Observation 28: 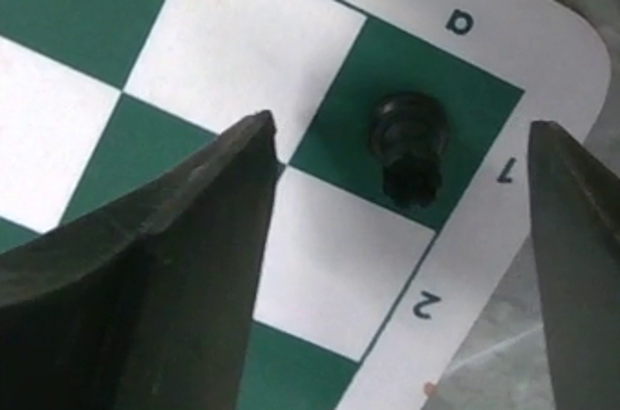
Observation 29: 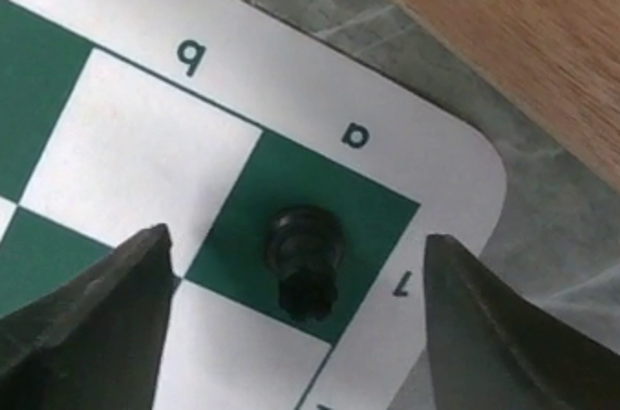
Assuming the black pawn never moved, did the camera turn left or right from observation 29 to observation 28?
Left
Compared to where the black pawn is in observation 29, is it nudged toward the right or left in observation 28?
Right
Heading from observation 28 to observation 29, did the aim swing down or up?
Up
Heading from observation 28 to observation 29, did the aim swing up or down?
Up
